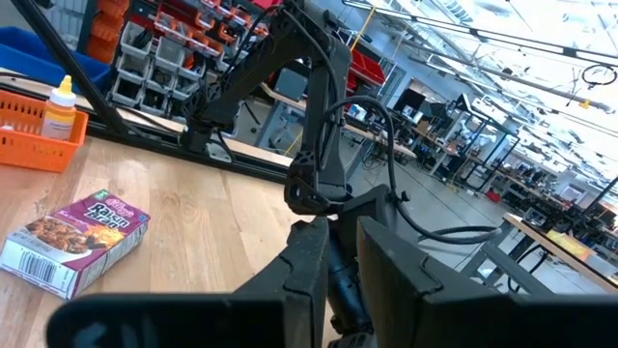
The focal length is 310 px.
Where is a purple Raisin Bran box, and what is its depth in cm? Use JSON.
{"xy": [61, 250], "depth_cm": 29.2}
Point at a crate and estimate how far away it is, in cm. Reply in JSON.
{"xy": [33, 151], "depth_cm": 40.2}
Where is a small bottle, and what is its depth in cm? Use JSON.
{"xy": [59, 114], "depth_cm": 43.7}
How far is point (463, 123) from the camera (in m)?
5.017
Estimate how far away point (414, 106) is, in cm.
501.0
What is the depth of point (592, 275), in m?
1.831
